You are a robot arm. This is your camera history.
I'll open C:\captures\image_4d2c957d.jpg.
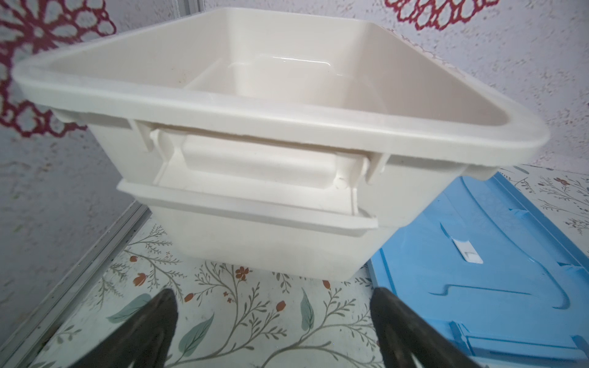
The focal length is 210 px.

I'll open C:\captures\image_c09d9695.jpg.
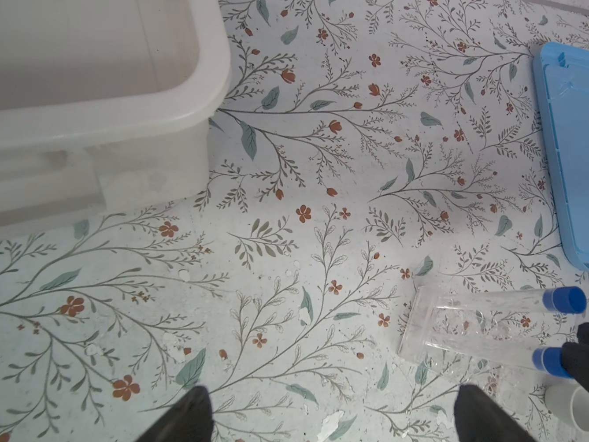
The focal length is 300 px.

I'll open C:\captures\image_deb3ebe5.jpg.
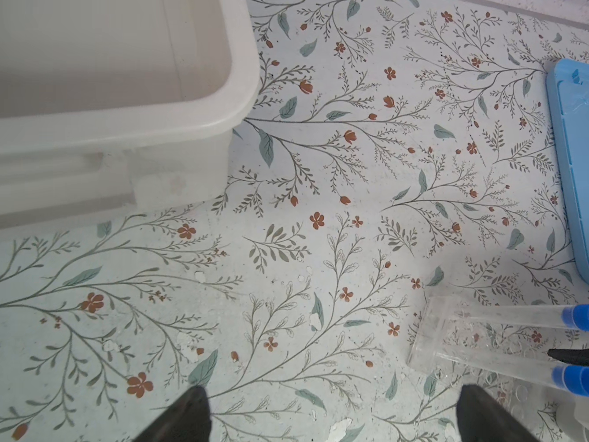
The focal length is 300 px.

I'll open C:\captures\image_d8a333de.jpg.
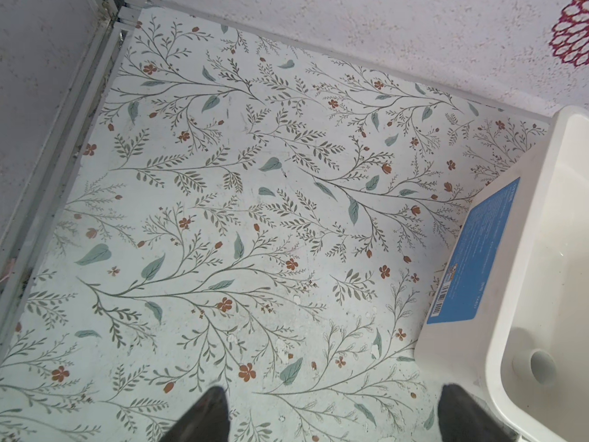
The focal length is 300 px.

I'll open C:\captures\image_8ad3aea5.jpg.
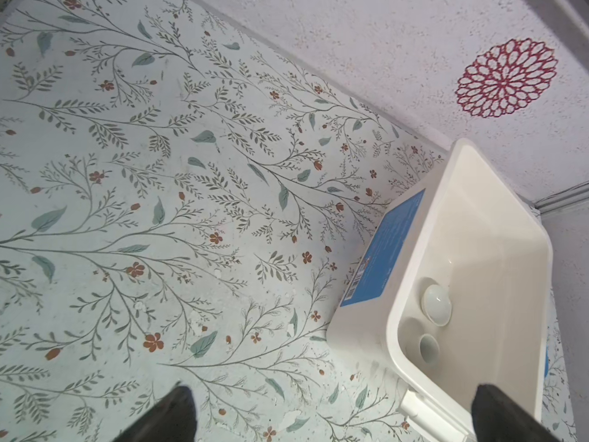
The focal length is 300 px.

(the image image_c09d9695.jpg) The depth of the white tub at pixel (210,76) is 13.3 centimetres.
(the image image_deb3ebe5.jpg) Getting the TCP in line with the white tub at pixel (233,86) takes 4.7 centimetres to the left and 8.3 centimetres up.
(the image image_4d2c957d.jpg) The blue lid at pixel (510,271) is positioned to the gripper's right.
